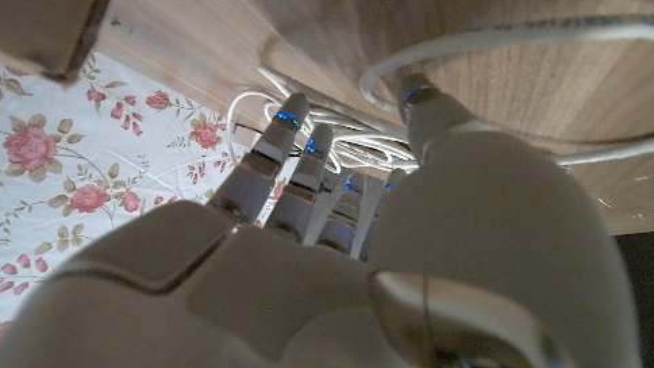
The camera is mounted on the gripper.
Operator: the depth at pixel (520, 46)?
Robot: 10.3 centimeters
Operator: I'm checking: pixel (273, 80) further than 14 centimeters from the camera? Yes or no?
Robot: yes
Operator: Pixel (547, 8) and pixel (576, 167): which of them is farther from the lens?
Robot: pixel (576, 167)
Operator: Of pixel (208, 20) and pixel (137, 16), which is a longer way from the camera?
Robot: pixel (137, 16)
Operator: From where this photo was taken, how far away is pixel (215, 12)?
Robot: 16.9 centimeters
Operator: Pixel (137, 16) from pixel (520, 46), distance?
Robot: 26.1 centimeters
